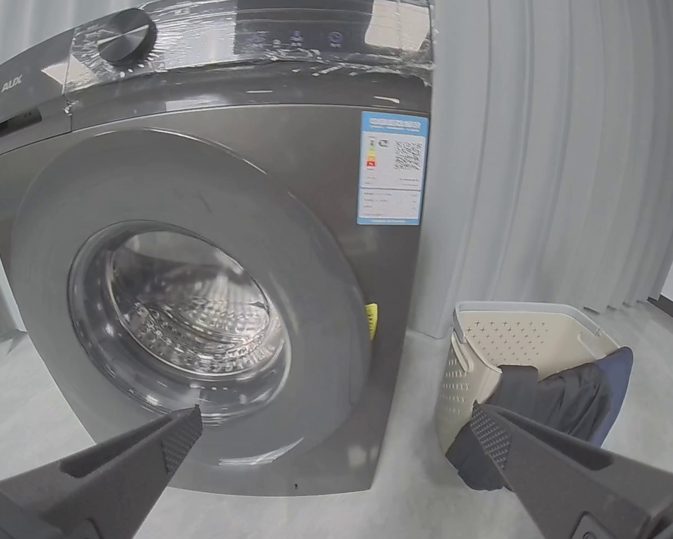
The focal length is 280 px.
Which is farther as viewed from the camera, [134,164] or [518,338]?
[518,338]

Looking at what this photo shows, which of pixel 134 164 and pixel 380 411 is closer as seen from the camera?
pixel 134 164

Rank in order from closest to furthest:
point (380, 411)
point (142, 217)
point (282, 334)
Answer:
1. point (142, 217)
2. point (282, 334)
3. point (380, 411)

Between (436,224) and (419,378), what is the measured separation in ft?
1.704

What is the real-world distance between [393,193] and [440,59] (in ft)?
2.540

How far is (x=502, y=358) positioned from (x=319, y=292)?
68.8 centimetres

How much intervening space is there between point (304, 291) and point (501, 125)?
0.926 metres

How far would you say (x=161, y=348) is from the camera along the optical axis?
1.398 feet

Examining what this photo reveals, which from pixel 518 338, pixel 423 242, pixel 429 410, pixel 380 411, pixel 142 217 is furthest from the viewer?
pixel 423 242

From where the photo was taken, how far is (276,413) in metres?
0.347

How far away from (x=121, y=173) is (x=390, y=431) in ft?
2.612

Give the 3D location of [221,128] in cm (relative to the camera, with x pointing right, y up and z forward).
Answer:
(-10.6, 13.1, 23.3)

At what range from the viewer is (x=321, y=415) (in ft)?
1.097

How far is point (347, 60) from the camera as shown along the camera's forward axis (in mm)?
212

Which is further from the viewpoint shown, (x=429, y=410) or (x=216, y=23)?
(x=429, y=410)

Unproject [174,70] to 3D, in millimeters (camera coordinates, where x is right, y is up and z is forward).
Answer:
(-146, 181, 199)

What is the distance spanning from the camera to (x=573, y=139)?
2.779 feet

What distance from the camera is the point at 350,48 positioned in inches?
8.24

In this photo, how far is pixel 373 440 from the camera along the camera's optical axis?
1.436ft

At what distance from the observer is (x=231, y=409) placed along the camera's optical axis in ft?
1.232

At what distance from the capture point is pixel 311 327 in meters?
0.291

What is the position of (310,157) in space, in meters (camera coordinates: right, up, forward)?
(-0.024, 0.105, 0.253)

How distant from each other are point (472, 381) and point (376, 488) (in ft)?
1.098
